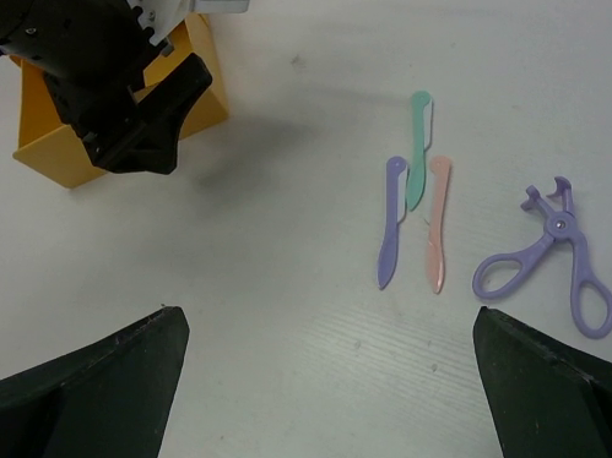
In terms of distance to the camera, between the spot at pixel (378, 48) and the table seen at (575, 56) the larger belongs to the spot at pixel (378, 48).
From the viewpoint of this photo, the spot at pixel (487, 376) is 13.2cm away.
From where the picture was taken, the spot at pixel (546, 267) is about 30.2cm away.
